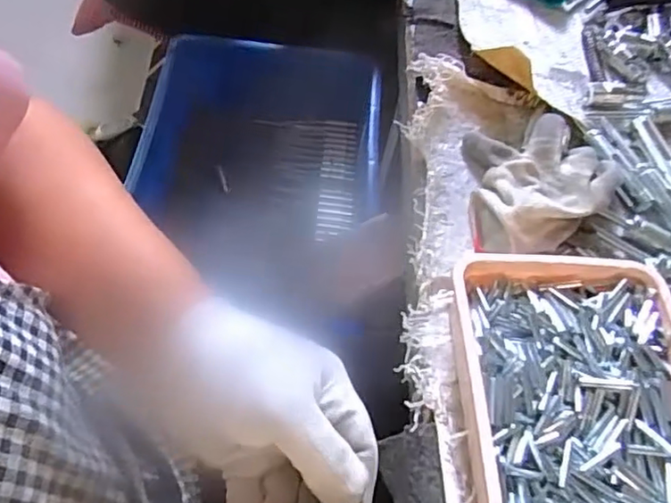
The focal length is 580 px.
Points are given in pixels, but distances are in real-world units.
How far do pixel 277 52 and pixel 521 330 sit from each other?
1.881ft

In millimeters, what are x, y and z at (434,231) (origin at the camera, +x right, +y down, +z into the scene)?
(73, -16, 440)

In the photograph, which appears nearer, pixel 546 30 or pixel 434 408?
pixel 434 408

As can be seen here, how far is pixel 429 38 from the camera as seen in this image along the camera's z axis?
0.576m

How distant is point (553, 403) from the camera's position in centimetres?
36.8

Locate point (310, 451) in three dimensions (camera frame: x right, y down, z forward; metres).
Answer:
(-0.011, 0.086, 0.258)

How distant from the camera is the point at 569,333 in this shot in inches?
15.16

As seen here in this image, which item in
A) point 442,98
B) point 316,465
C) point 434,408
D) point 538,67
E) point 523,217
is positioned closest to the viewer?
point 316,465

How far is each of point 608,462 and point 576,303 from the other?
0.098 metres

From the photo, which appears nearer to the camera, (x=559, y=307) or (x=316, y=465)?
(x=316, y=465)

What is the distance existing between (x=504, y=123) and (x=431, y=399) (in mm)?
260

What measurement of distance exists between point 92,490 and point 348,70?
68.0 centimetres

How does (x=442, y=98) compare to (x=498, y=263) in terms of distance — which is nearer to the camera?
(x=498, y=263)

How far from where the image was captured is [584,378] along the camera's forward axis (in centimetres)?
37.4

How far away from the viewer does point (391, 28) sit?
88.3 cm

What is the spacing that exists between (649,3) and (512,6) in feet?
0.448

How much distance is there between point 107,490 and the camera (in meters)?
0.272

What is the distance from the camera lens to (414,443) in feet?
1.203

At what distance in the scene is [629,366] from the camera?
379 millimetres

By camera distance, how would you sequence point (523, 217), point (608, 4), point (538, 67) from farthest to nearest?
point (608, 4) → point (538, 67) → point (523, 217)

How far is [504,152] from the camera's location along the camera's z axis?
47.4cm

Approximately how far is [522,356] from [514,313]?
0.029 metres

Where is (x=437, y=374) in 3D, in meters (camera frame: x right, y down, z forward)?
(0.065, 0.079, 0.390)
